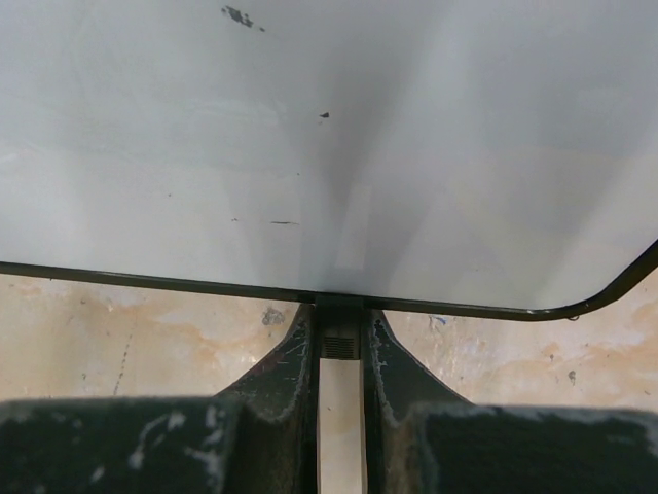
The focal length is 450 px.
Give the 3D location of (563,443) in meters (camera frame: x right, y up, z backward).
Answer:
(0.017, -0.014, -0.031)

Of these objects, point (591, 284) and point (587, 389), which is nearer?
point (591, 284)

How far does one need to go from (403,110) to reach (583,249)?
0.056 metres

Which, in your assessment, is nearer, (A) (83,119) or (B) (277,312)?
(A) (83,119)

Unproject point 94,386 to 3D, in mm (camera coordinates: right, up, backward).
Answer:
(-80, -48, -157)

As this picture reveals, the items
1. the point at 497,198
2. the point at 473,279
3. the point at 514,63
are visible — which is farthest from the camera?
the point at 473,279

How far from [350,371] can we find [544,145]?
0.102 meters

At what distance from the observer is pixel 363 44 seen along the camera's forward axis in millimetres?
66

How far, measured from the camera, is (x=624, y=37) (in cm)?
6.0

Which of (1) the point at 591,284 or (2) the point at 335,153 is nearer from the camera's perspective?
(2) the point at 335,153

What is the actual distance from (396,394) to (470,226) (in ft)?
0.132

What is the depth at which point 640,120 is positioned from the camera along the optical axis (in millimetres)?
70

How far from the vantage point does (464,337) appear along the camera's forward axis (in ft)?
0.513

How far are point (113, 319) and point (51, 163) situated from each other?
79mm

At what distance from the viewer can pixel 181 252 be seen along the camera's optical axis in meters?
0.114

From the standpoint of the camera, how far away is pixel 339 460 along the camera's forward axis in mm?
155

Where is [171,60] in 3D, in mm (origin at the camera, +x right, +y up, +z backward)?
(-24, 29, -71)

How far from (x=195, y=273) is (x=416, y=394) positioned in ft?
0.230

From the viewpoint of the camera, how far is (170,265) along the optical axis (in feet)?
0.392

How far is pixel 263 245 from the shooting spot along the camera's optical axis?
0.109 meters

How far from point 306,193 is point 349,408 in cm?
9.2

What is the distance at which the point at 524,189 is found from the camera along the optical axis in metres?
0.085

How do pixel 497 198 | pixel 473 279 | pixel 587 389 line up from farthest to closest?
pixel 587 389
pixel 473 279
pixel 497 198
